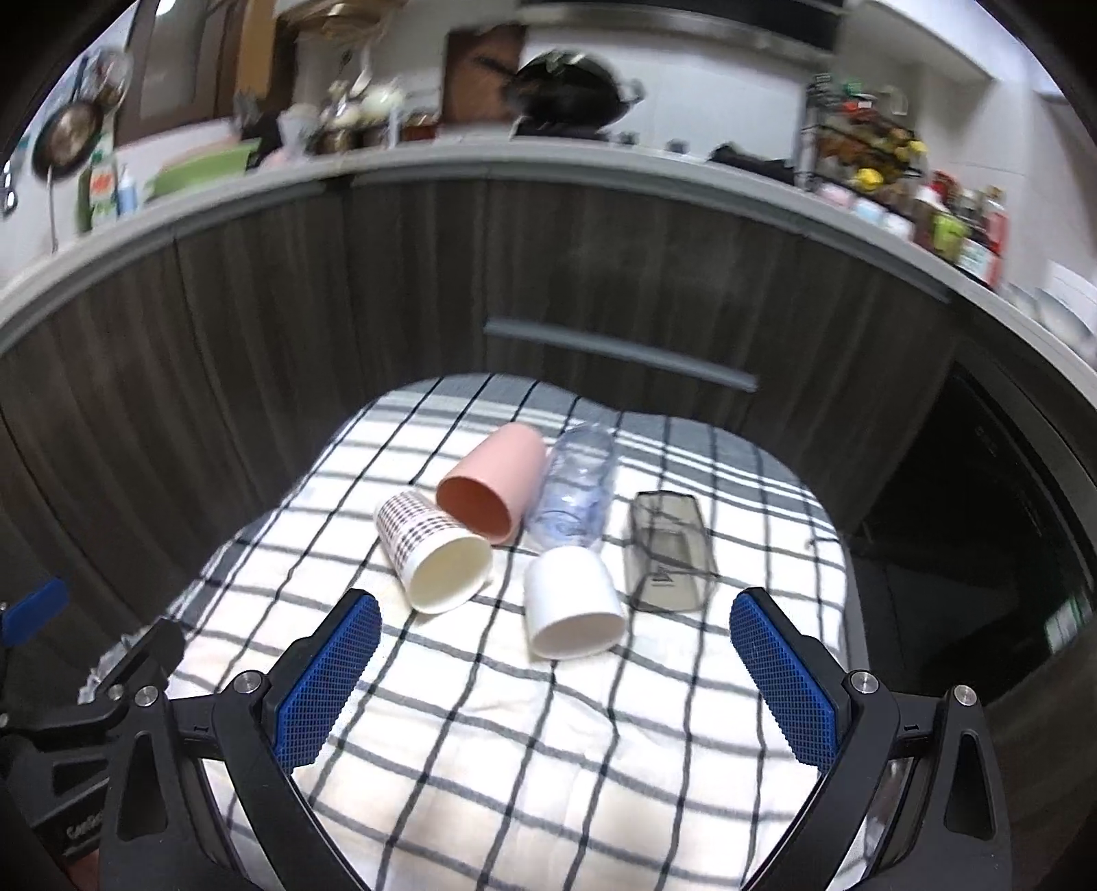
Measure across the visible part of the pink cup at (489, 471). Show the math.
Physical size ~ 6.6 cm
Edge pixels: (466, 457), (532, 498)
Apparent size = sqrt((532 - 466)**2 + (498 - 457)**2) = 78 px
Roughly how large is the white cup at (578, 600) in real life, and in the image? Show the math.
Physical size ~ 6.2 cm
Edge pixels: (525, 609), (617, 594)
Apparent size = sqrt((617 - 525)**2 + (609 - 594)**2) = 93 px
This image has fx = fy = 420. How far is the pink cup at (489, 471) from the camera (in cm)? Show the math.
Distance from the camera = focal length * physical size / apparent size = 420 * 6.6 / 78 = 35.5 cm
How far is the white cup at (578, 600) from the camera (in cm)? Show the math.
Distance from the camera = focal length * physical size / apparent size = 420 * 6.2 / 93 = 28.0 cm
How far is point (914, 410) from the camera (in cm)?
67.1
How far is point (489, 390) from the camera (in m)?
0.559
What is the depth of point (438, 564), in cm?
28.5
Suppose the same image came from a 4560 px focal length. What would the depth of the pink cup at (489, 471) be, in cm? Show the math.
Distance from the camera = focal length * physical size / apparent size = 4560 * 6.6 / 78 = 385.8 cm
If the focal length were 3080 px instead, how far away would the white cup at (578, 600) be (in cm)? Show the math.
Distance from the camera = focal length * physical size / apparent size = 3080 * 6.2 / 93 = 205.3 cm
